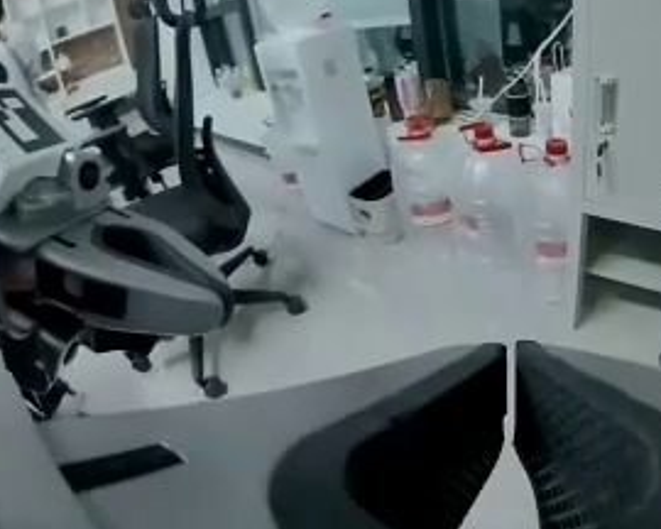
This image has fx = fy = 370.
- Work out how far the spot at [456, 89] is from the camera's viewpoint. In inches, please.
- 65.0 in
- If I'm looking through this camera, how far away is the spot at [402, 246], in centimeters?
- 162.6 cm
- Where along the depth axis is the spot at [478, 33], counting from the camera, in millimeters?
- 1389 mm
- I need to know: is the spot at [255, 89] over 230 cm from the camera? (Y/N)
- Y
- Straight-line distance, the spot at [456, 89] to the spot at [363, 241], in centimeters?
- 88.8 cm
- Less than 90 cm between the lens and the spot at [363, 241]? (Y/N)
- N
